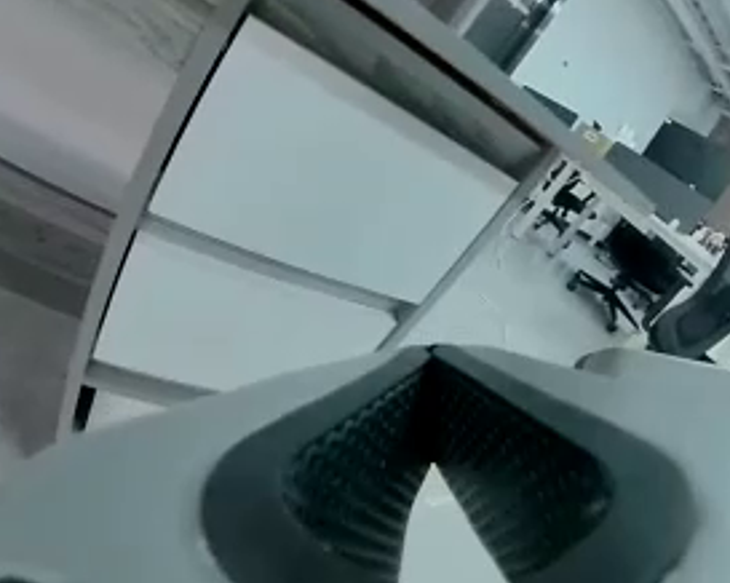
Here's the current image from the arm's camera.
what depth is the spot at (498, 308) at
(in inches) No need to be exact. 72
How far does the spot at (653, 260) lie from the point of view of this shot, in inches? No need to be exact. 86
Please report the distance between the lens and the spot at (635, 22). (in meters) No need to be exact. 2.88
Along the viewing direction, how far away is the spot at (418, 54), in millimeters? 182
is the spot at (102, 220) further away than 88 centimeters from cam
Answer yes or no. no
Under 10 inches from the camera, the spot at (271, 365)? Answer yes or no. no
